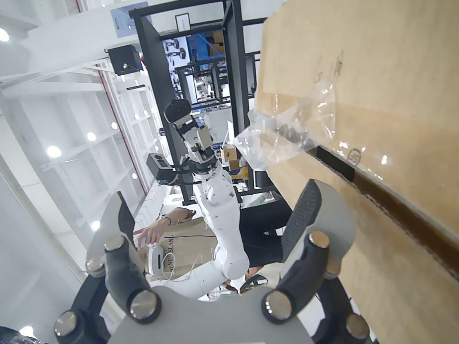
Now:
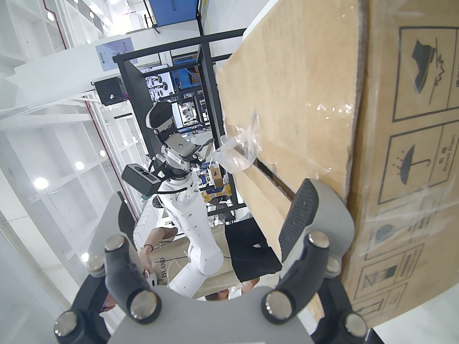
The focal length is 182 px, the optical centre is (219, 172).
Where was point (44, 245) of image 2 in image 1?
[56, 211]
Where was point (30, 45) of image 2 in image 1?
[44, 8]
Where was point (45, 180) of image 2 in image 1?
[58, 149]
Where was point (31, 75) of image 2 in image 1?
[44, 40]
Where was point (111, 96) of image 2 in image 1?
[124, 66]
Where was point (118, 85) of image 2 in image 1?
[132, 54]
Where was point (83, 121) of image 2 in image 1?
[96, 91]
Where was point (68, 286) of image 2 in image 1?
[78, 252]
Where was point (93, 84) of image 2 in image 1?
[106, 51]
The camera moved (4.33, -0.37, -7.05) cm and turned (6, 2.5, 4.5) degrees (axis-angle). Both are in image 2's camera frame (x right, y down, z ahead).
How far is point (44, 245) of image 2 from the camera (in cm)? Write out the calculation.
Same point in image 1: (56, 211)
Lens distortion: too large to triangulate
Depth: about 318.9 cm
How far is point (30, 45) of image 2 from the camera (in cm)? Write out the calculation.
Same point in image 1: (44, 8)
Lens distortion: too large to triangulate
Depth: about 316.5 cm
